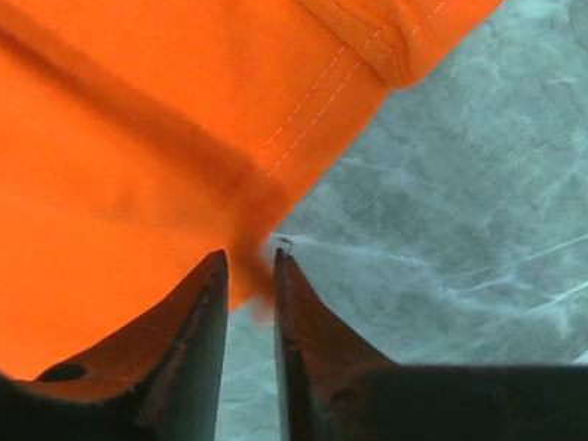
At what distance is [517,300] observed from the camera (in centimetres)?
21.2

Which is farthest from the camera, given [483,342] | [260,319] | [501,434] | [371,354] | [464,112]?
[483,342]

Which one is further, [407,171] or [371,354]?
[407,171]

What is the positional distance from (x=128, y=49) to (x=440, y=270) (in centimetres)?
12.2

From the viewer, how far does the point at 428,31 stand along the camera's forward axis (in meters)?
0.136

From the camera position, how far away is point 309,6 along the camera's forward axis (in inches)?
5.45

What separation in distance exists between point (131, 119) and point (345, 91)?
2.24 inches

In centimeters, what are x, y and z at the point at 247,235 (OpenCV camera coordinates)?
(-1.4, 0.4, 17.6)

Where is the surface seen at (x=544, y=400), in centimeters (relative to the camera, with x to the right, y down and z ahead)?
(1.4, 1.0, 3.4)

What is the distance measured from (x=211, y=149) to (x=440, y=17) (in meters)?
0.068

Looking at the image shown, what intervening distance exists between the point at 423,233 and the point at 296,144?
55mm

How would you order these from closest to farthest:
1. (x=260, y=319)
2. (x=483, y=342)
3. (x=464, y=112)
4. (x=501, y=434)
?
(x=501, y=434) → (x=464, y=112) → (x=260, y=319) → (x=483, y=342)

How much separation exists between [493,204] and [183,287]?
0.112 meters

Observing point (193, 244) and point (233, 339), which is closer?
point (193, 244)

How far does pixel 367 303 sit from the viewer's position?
20.1cm

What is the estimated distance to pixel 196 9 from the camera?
13.8 centimetres

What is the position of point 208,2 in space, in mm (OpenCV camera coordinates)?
(-21, -53, 138)

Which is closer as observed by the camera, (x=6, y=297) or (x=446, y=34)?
(x=446, y=34)

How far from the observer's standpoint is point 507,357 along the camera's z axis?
0.745 ft

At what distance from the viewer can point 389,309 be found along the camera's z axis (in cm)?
20.4

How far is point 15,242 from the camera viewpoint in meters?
0.163

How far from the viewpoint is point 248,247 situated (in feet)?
0.584
